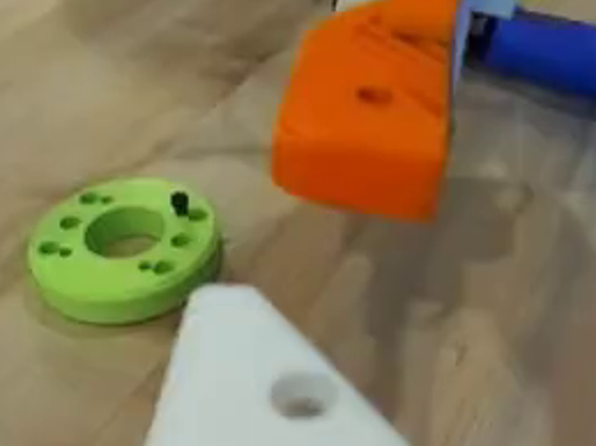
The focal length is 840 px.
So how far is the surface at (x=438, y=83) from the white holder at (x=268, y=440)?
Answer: The surface at (x=438, y=83) and the white holder at (x=268, y=440) are 11.3 cm apart.
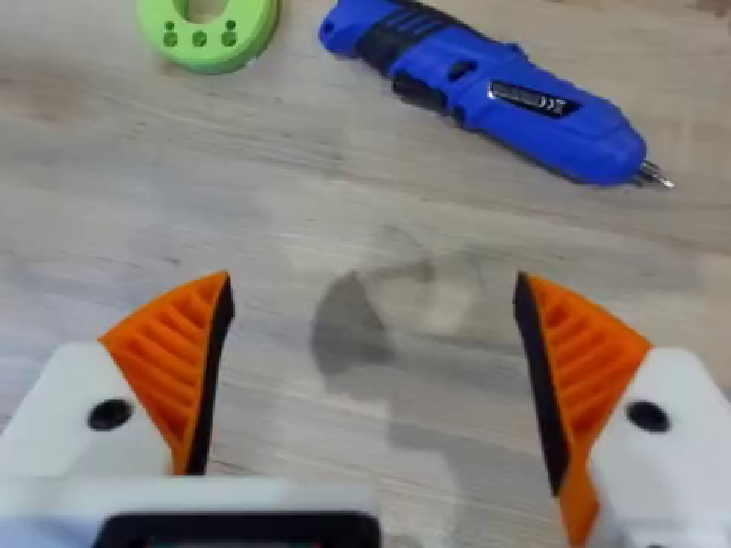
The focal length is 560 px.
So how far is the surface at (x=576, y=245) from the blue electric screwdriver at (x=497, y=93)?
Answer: The surface at (x=576, y=245) and the blue electric screwdriver at (x=497, y=93) are 10.9 cm apart.
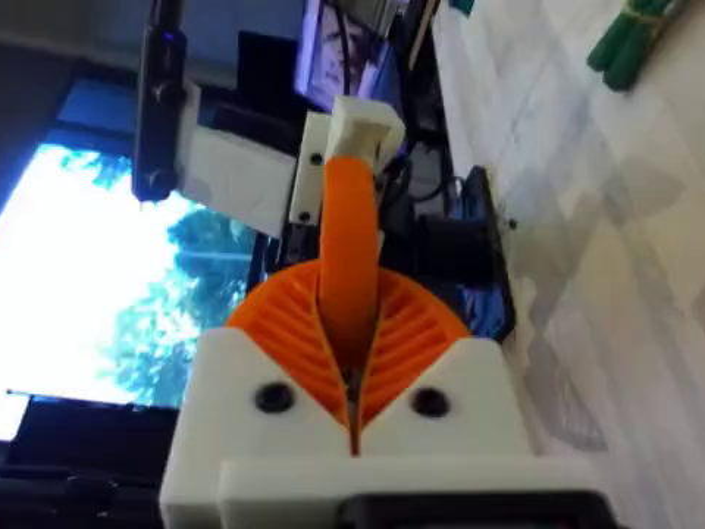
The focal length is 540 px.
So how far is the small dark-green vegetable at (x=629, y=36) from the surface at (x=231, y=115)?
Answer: The small dark-green vegetable at (x=629, y=36) and the surface at (x=231, y=115) are 27.3 cm apart.
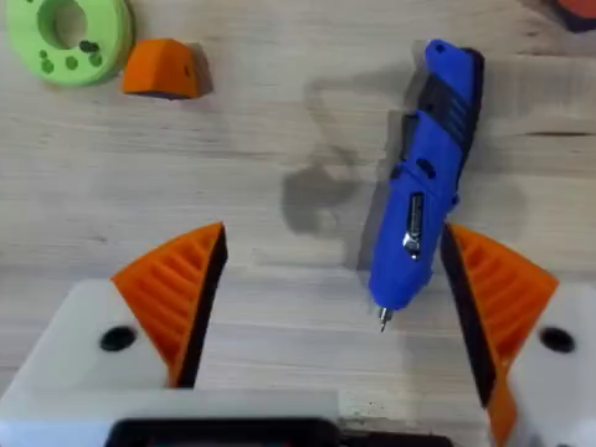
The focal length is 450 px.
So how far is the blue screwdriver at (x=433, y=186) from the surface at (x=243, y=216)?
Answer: The blue screwdriver at (x=433, y=186) and the surface at (x=243, y=216) are 15.8 cm apart.
